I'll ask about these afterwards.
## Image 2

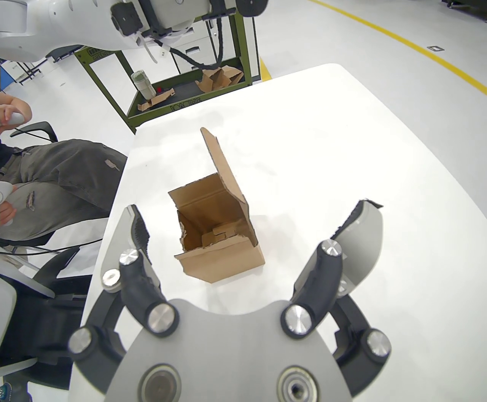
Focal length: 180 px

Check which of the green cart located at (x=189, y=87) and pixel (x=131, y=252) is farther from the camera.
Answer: the green cart located at (x=189, y=87)
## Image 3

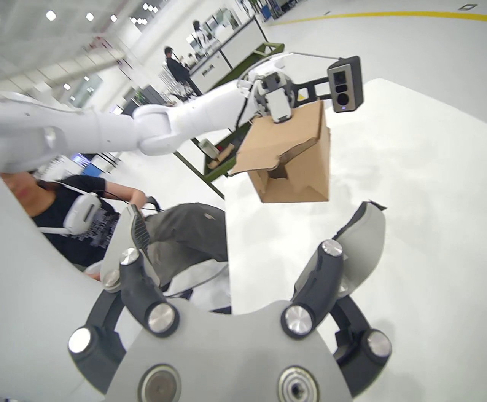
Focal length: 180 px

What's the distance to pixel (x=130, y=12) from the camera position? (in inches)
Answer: 149.5 in
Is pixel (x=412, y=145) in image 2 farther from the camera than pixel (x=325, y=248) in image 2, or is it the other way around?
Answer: pixel (x=412, y=145) in image 2
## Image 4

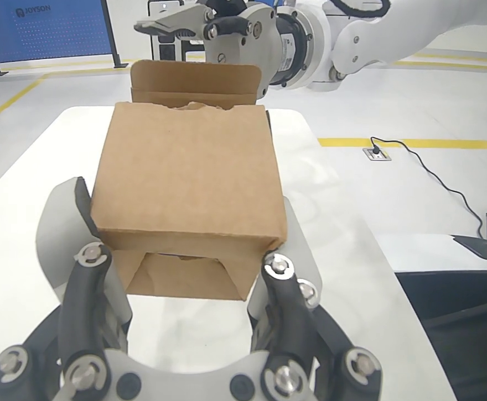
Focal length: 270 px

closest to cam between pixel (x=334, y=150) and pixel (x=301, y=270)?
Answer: pixel (x=301, y=270)
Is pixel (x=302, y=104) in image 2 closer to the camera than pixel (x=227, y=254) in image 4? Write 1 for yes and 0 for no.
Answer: 0
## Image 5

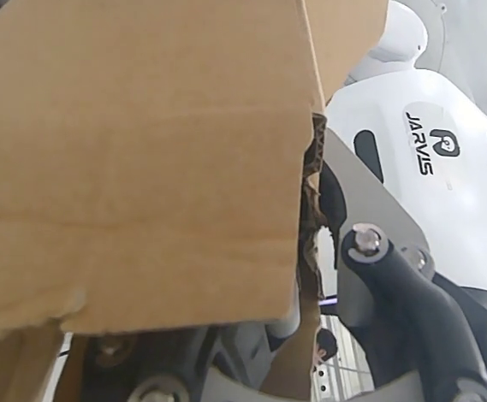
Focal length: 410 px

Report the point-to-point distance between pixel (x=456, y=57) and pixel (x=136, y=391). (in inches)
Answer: 220.0 in
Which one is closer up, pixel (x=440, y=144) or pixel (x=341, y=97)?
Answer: pixel (x=440, y=144)
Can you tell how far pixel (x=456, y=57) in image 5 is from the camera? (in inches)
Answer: 182.0 in
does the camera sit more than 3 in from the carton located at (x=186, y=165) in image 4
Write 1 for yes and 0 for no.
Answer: 1
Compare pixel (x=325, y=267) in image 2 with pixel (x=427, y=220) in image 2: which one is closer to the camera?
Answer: pixel (x=325, y=267) in image 2
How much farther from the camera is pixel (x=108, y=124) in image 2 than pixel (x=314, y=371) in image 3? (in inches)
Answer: 63.6 in
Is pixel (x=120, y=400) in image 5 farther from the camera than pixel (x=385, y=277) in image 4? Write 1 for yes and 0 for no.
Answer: 0
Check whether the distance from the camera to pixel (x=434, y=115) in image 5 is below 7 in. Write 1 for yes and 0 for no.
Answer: 0
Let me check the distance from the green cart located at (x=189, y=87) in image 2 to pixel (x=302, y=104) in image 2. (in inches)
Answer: 29.5 in
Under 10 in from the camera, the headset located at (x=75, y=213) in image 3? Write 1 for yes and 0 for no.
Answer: 0
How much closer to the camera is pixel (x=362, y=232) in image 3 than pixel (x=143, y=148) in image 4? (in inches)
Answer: 1.5 in
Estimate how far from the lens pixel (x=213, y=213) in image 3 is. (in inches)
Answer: 30.6 in
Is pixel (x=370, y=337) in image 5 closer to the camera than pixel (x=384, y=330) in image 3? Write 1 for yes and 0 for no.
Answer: 1
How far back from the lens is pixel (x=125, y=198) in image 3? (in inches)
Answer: 32.3 in
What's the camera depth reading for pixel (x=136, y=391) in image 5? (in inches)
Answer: 2.8 in
